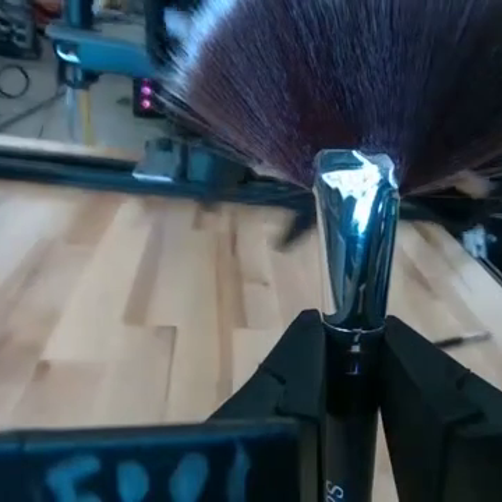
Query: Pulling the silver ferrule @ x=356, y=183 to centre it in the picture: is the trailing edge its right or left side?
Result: Right
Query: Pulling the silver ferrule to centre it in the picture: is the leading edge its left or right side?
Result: Left
